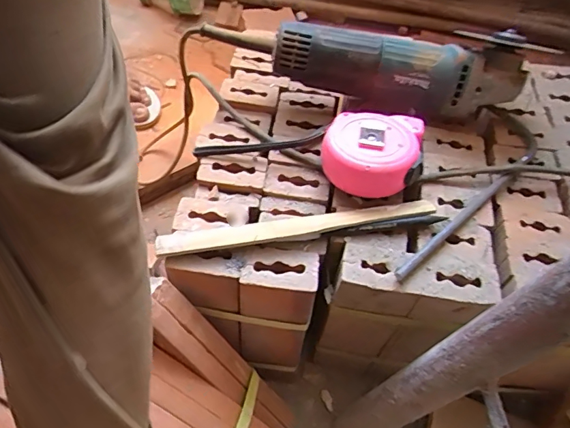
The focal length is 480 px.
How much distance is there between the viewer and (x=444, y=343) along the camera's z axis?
14.34 inches

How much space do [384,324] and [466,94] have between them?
9.07 inches

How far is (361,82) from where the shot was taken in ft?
1.499

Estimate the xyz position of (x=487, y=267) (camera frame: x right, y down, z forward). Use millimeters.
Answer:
(170, 45, 401)

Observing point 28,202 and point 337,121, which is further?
point 337,121

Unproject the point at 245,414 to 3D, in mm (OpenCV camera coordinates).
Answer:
(-36, 183, 436)

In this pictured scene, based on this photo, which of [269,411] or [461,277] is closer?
[461,277]

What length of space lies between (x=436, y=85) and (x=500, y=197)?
4.75 inches

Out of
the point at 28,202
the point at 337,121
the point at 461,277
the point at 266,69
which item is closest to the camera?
the point at 28,202

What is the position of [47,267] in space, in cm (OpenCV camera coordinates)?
(-10.8, 2.4, 21.6)

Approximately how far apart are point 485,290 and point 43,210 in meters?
0.331

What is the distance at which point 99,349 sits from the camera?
23.7 centimetres

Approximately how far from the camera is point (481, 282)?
0.392 meters

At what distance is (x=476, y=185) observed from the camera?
0.448m

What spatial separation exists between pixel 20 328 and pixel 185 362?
18.9 cm

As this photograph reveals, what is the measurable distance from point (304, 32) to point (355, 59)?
5.4 centimetres

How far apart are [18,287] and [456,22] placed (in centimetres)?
93.7

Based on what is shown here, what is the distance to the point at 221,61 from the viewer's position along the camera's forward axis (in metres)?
0.884

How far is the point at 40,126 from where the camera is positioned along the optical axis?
199mm

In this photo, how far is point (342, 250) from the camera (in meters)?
0.409

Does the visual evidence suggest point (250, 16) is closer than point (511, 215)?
No

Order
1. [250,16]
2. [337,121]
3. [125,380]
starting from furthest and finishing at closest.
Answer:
1. [250,16]
2. [337,121]
3. [125,380]

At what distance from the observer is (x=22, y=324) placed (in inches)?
9.00
